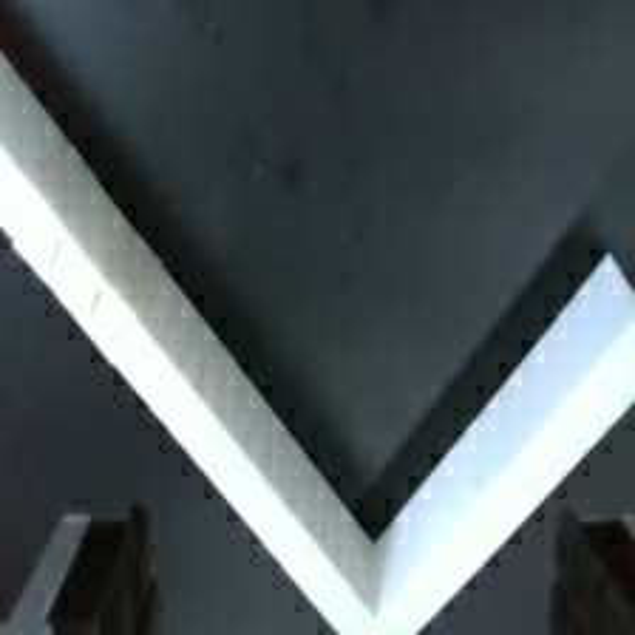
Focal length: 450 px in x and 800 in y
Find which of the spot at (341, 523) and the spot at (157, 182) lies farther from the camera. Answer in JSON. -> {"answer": "spot at (341, 523)"}
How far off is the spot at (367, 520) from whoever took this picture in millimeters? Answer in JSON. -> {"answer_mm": 261}
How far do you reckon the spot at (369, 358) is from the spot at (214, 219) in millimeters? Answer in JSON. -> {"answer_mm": 87}
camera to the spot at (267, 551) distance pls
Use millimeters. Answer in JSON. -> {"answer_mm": 276}
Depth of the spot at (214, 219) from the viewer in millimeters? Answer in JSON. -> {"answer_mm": 216}
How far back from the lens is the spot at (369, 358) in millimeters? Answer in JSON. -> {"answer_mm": 231}
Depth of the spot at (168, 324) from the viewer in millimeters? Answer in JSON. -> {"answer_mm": 211}
